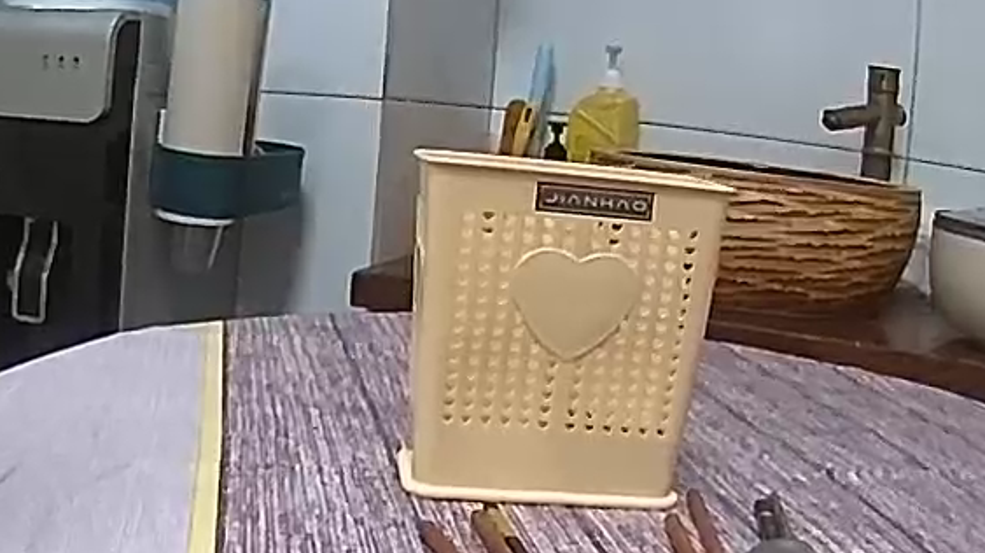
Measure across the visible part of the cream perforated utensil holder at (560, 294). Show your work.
True size ≈ 13.2 cm
Edges: (415, 322), (703, 342)
Apparent size = √((703 − 415)² + (342 − 322)²) = 289 px
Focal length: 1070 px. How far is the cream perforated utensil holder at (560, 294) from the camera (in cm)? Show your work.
Depth = focal length × true size / apparent size = 1070 × 13.2 / 289 = 48.9 cm
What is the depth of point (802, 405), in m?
0.691
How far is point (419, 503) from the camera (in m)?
0.477
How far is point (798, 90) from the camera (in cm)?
129.8
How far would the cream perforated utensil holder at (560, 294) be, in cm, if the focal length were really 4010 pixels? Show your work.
Depth = focal length × true size / apparent size = 4010 × 13.2 / 289 = 183.2 cm
